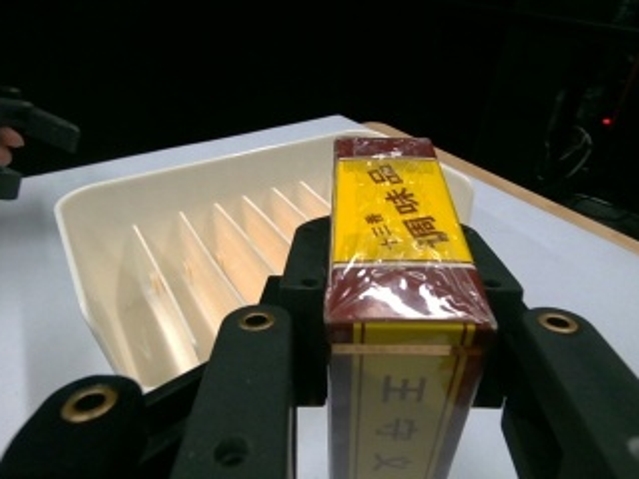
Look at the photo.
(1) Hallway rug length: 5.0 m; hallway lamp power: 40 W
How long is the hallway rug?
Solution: 5.0 m
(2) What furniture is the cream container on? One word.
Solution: Table
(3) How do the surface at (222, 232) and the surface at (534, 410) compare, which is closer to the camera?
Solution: Pretty sure it's the surface at (534, 410).
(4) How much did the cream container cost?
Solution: Can't tell from the photo
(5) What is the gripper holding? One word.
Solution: Box
